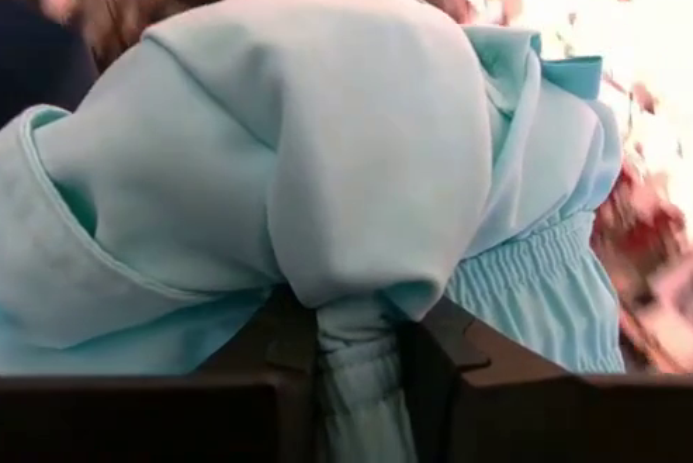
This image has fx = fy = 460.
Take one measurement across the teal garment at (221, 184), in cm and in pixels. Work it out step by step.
Actual size ≈ 17.0 cm
Edges: (6, 128), (610, 287)
Size in pixels = sqrt((610 - 6)^2 + (287 - 128)^2) = 625 px
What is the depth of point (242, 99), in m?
0.083
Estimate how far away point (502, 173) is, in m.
0.104
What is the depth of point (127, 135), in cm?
8.6
